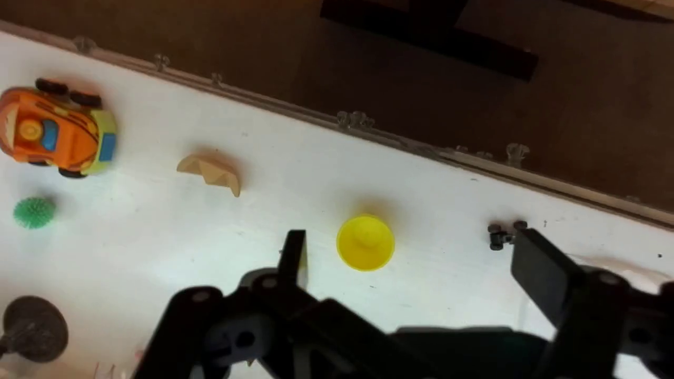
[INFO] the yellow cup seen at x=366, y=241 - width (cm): 5.9
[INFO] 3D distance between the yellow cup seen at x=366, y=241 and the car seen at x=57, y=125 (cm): 33.3
